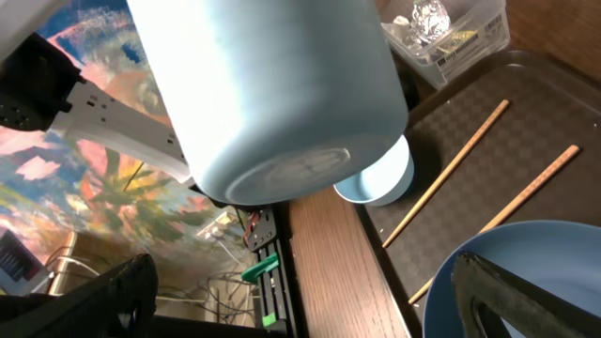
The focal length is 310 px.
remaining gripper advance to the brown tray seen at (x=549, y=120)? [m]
about 0.260 m

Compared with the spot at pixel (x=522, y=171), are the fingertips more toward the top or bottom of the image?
bottom

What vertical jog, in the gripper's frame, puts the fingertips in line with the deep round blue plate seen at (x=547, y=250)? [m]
down by 0.112 m

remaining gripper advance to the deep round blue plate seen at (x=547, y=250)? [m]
about 0.149 m

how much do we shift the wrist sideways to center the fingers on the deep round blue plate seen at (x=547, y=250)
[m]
right by 0.227 m

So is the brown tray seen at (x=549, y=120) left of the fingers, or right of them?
right

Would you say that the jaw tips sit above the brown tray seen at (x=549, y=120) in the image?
no

